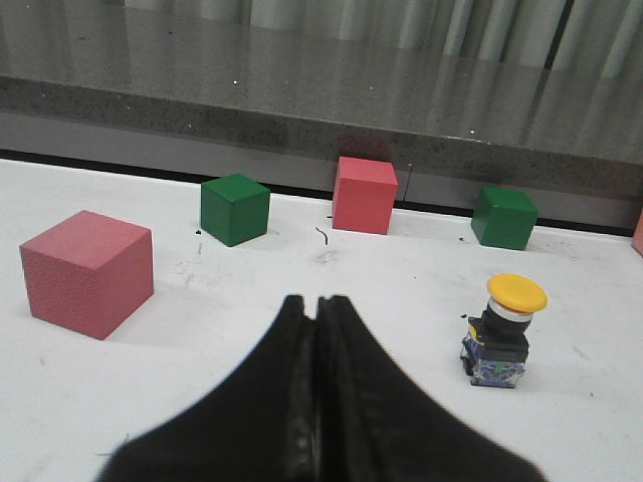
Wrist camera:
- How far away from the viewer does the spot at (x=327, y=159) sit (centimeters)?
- 56.5 cm
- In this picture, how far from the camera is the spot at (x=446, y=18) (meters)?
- 1.113 m
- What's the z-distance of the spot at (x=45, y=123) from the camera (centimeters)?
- 55.4 cm
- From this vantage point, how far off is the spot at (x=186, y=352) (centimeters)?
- 33.9 cm
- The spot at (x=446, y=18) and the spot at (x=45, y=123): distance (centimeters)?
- 88.0 cm
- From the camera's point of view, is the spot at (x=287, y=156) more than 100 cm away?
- No
